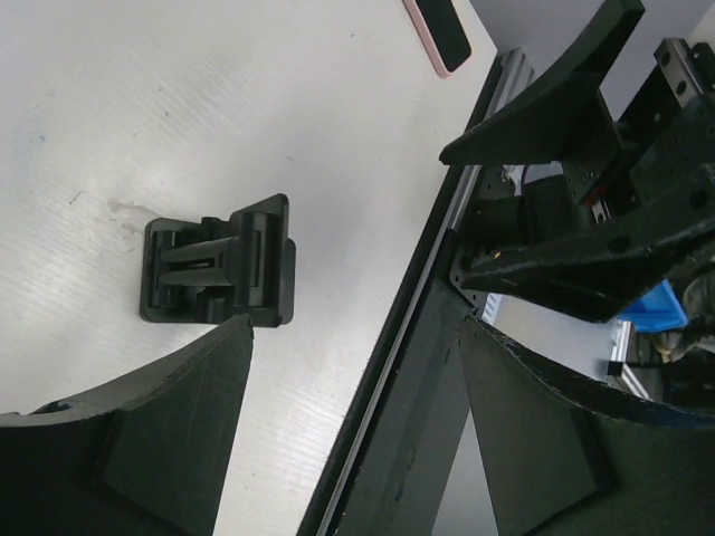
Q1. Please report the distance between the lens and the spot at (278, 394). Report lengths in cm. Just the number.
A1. 34.8

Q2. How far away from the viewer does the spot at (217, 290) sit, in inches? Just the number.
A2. 10.5

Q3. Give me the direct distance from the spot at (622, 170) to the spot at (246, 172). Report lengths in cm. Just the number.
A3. 25.4

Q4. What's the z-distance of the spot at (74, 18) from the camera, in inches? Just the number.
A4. 10.5

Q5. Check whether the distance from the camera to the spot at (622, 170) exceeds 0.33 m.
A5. No.

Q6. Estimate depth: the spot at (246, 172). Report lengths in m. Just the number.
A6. 0.340

